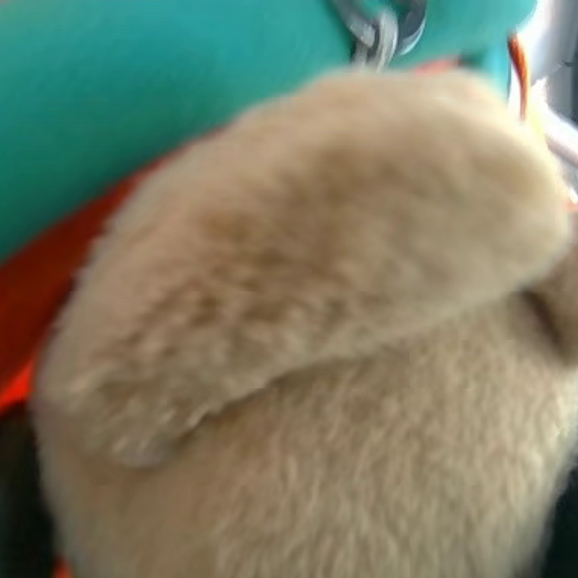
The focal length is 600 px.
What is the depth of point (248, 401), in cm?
6.1
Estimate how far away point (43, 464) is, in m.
0.072
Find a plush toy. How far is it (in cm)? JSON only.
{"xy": [337, 427], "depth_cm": 5.9}
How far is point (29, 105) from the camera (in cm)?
6.6
